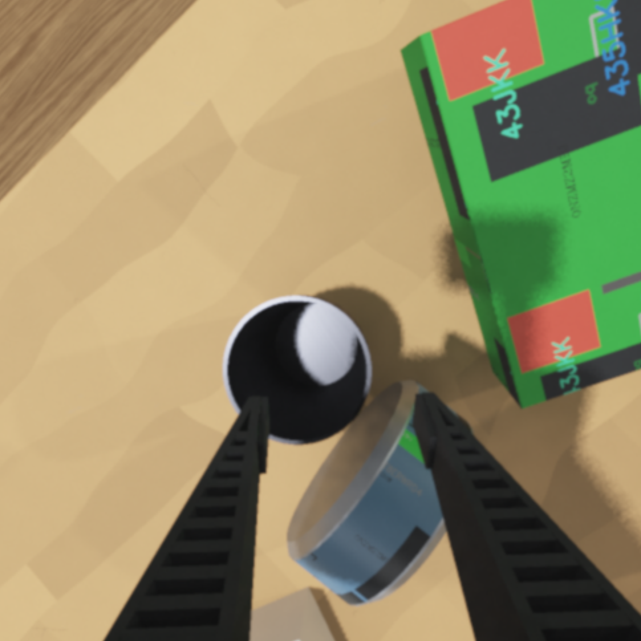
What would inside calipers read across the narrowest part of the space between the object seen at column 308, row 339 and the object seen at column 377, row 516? about 1.2 cm
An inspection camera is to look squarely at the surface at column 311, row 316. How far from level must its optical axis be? about 90 degrees
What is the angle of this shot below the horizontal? about 84 degrees
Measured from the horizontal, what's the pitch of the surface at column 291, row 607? about 90 degrees
